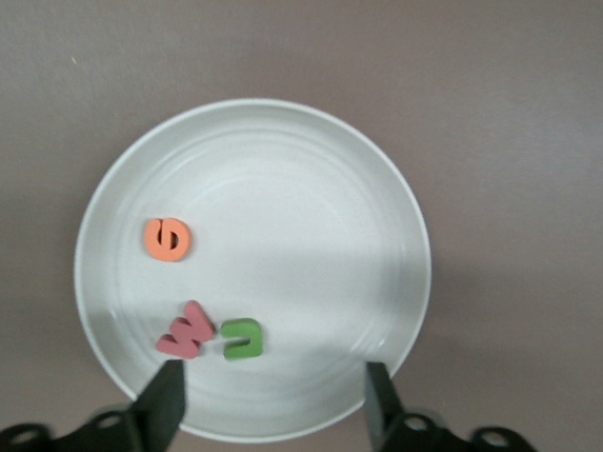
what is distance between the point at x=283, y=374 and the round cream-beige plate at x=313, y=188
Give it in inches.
about 4.7 in

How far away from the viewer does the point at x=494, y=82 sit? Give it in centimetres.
about 25.0 cm

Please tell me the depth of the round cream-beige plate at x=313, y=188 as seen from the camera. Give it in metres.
about 0.243 m

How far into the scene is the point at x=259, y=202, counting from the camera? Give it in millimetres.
about 242 mm

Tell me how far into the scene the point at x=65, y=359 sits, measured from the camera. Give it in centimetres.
about 25.0 cm

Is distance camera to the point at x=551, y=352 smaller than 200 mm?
nope

